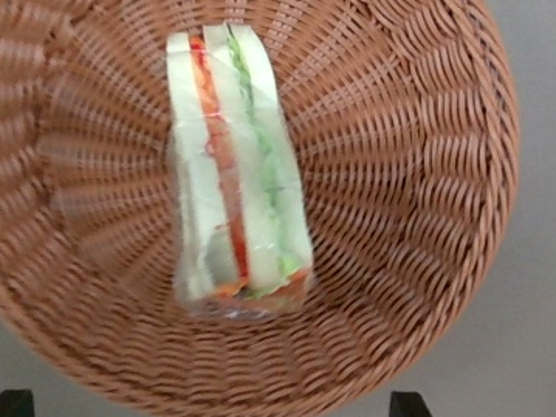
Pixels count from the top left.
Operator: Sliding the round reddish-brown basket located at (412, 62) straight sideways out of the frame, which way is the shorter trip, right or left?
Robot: right
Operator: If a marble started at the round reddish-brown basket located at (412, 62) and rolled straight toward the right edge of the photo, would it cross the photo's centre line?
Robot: no
